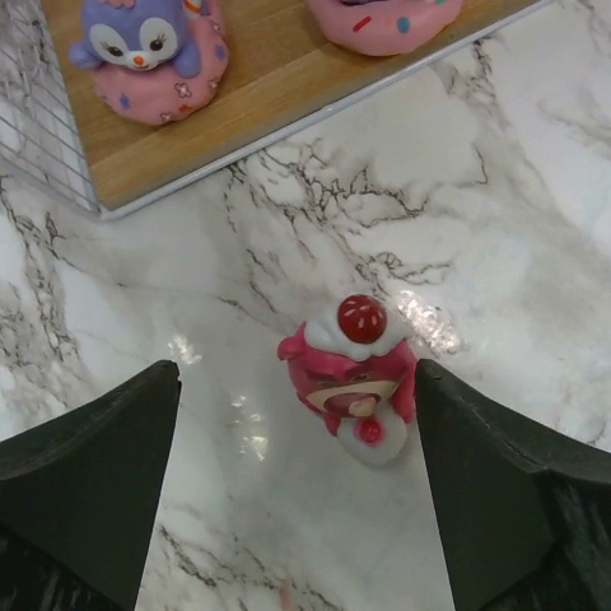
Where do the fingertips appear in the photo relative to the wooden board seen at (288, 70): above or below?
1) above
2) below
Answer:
2)
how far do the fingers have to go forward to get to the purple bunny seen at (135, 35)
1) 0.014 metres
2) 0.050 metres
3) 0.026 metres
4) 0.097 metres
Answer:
4)
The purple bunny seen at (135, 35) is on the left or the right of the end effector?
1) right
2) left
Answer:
2)
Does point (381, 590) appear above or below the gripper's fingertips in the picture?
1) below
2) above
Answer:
1)
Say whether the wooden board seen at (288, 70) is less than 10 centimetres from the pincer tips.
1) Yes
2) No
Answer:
2)
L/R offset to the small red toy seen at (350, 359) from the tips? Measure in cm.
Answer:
1.6 centimetres to the right
